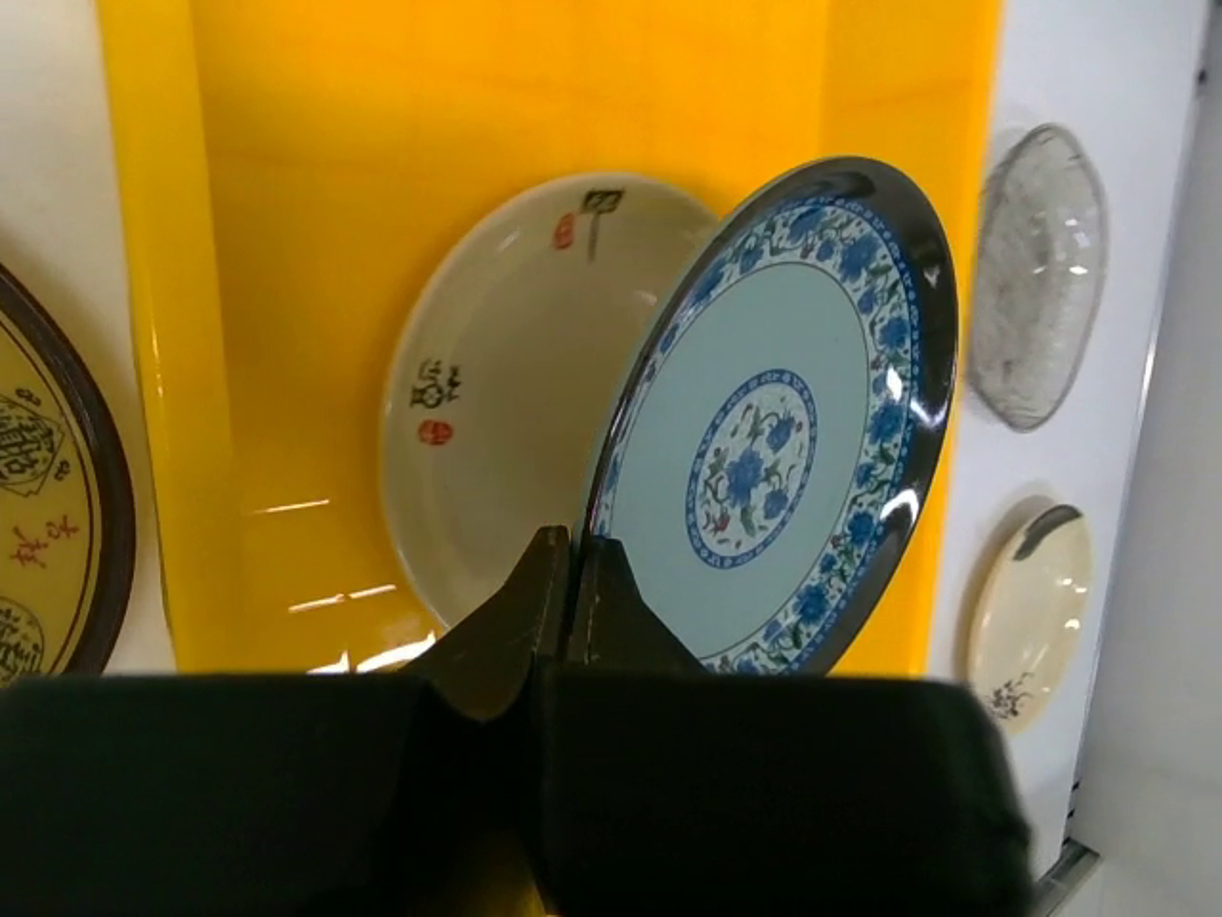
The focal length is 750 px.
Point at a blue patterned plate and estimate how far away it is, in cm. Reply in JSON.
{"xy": [766, 467], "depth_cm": 20.0}
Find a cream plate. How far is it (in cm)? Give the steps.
Position in the image: (527, 323)
Edge pixels: (416, 587), (607, 174)
Span in the image = sqrt((607 - 416)^2 + (587 - 174)^2) = 455 px
Actual span: about 12.6 cm
Distance from the camera = focal length * actual span / span in the image = 750 * 12.6 / 455 = 20.8 cm
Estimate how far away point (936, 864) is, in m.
0.029
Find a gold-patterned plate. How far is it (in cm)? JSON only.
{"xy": [65, 486], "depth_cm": 15.4}
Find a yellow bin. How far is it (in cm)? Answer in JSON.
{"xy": [312, 144], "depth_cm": 17.5}
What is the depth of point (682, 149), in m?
0.243
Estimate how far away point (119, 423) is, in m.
0.162
